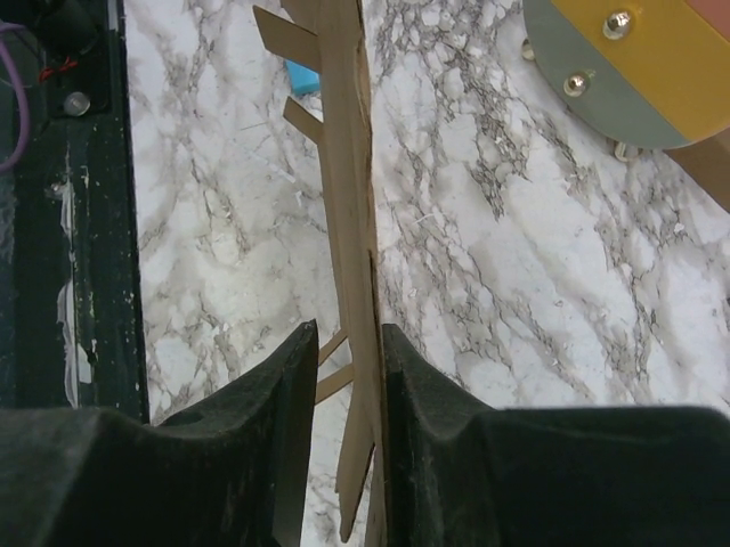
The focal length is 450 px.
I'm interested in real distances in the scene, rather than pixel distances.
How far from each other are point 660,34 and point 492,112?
17.7cm

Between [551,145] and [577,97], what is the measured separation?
5.3 centimetres

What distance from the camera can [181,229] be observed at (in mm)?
474

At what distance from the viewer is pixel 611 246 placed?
1.495 feet

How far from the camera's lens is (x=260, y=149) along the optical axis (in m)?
0.491

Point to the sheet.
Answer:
(348, 172)

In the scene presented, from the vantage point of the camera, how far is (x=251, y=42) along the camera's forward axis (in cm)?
52.0

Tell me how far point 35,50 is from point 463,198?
52.5 centimetres

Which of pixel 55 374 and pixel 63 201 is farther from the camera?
pixel 63 201

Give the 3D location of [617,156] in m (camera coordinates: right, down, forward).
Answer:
(0.264, -0.126, 0.469)

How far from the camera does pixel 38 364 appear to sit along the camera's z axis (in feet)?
1.464

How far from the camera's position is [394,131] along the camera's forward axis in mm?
490

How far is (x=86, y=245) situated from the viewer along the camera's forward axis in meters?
0.474

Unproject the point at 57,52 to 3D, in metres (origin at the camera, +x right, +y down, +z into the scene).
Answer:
(-0.352, -0.253, 0.505)

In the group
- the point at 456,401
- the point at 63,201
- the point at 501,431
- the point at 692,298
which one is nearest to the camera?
the point at 501,431

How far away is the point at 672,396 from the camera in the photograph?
1.390 feet

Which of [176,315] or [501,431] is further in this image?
[176,315]

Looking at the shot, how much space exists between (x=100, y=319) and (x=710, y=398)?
0.605 metres
